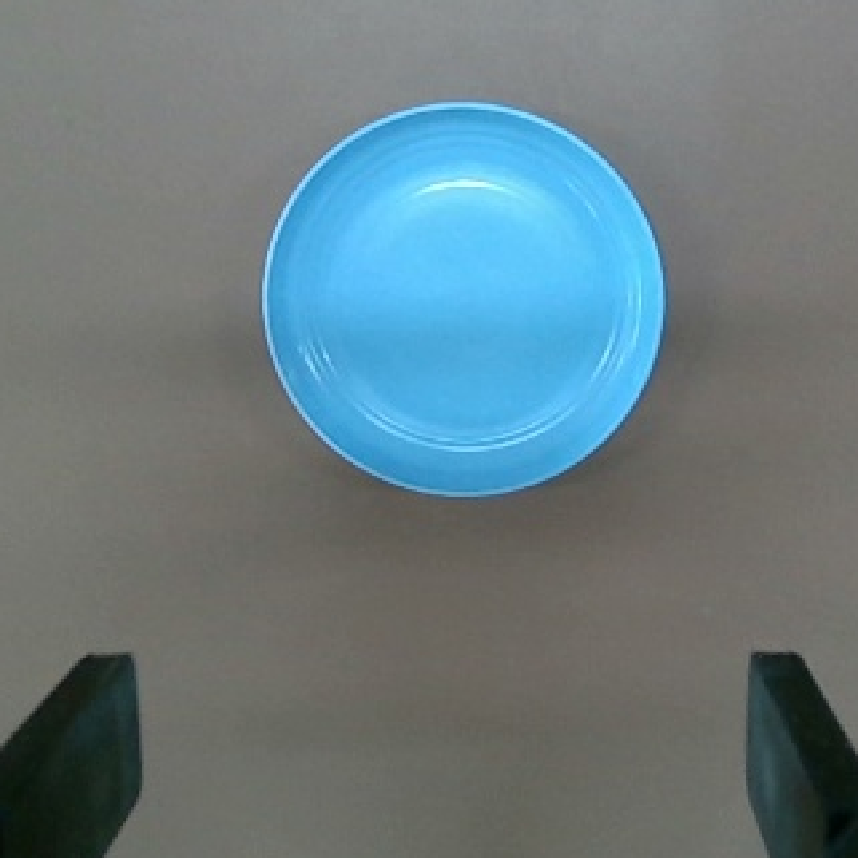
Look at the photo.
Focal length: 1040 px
As the gripper's camera sees it, which way, up or down, to aim at the blue plate near (x=463, y=271)? up
How far in front of the tool tip does the blue plate near (x=463, y=271) sit along the gripper's pointing direction, ignoring sideways offset? Roughly is fine. 37cm
